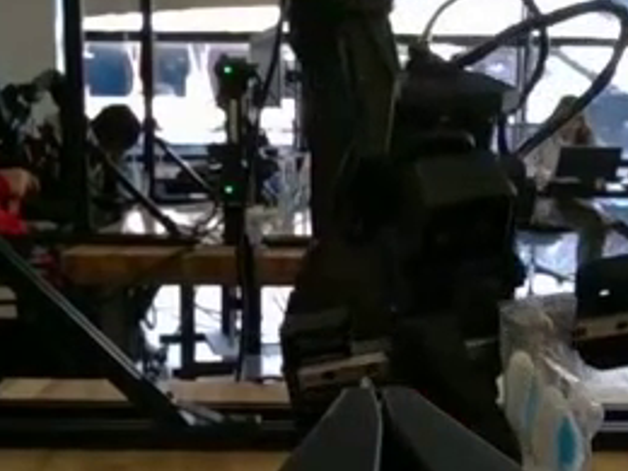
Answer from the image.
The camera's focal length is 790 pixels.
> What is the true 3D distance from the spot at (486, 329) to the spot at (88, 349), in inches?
16.8 inches
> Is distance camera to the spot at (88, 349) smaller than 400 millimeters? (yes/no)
no
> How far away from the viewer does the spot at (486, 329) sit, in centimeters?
33.2 centimeters
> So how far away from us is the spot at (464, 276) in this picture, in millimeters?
349 millimeters
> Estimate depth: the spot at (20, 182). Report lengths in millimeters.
1848 millimeters
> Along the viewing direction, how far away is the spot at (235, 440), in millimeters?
669 millimeters
